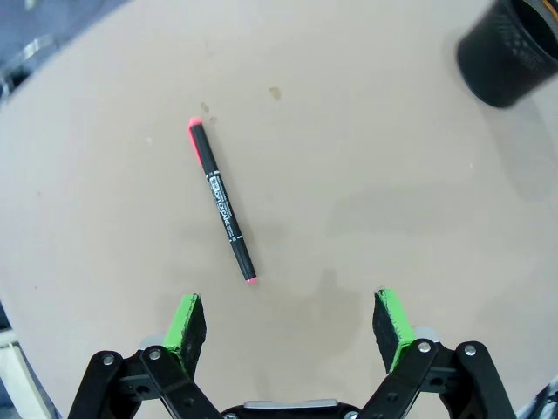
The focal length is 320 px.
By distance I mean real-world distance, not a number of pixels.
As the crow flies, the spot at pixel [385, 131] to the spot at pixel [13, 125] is 386mm.
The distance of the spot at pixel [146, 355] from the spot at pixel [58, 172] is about 244mm.
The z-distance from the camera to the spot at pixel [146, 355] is 92mm.
